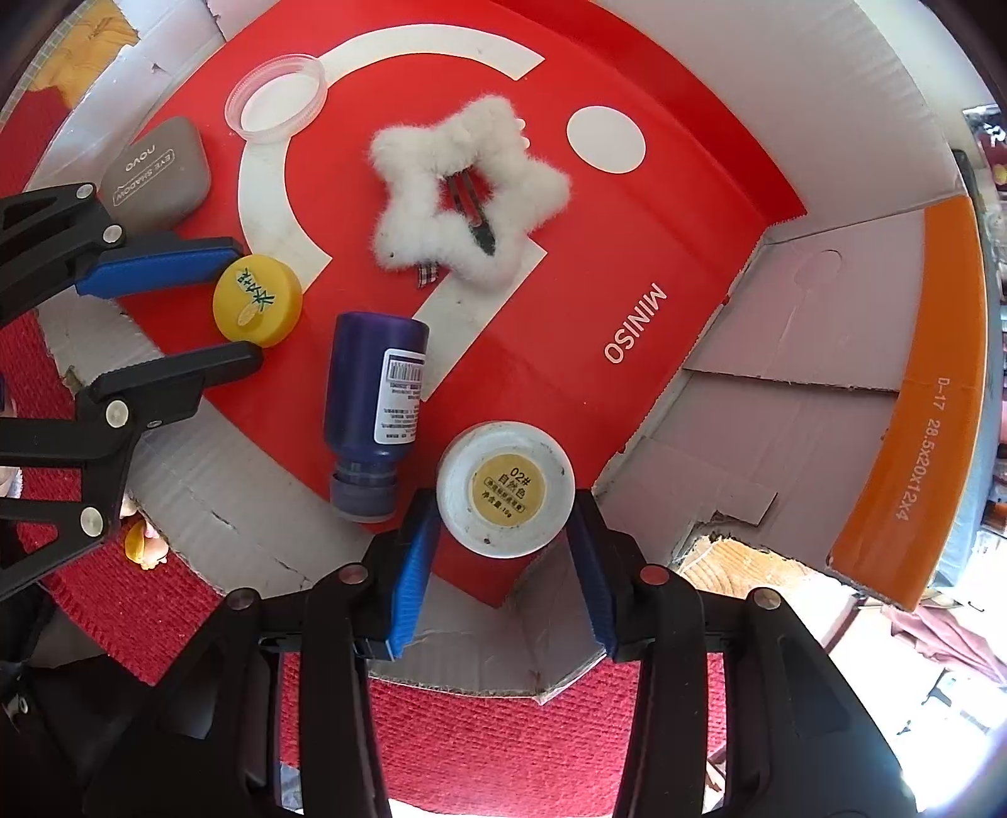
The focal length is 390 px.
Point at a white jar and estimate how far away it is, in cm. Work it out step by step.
Location: (505, 478)
Opposite edges: (437, 489), (574, 489)
Apparent size = 574 − 437 = 137 px
Physical size ≈ 3.1 cm
Depth = focal length × physical size / apparent size = 390 × 3.1 / 137 = 8.8 cm
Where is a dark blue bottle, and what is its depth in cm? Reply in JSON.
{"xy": [379, 353], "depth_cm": 9.2}
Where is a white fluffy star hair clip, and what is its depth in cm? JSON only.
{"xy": [414, 160], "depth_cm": 9.3}
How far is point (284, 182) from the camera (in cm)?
9.7
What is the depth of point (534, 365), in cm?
11.6
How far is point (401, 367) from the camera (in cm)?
9.6
